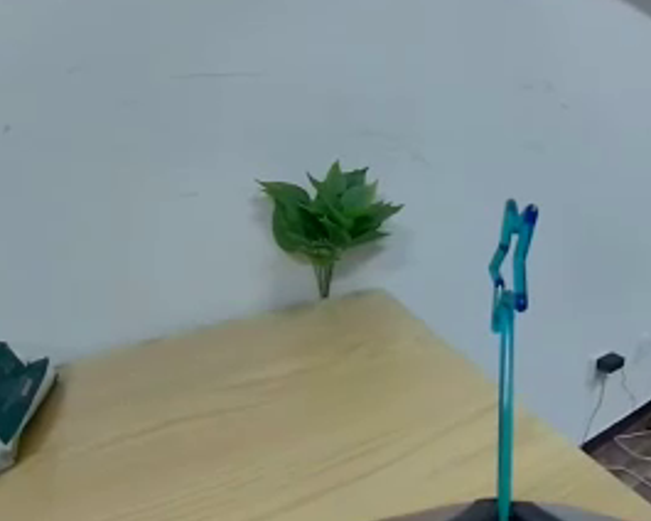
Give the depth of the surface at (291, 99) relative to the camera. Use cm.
51.8
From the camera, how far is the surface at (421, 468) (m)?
0.242
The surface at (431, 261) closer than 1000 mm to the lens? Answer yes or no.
yes
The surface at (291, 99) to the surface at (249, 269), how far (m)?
0.231
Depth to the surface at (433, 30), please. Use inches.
20.9
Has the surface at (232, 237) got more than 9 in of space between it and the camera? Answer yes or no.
yes
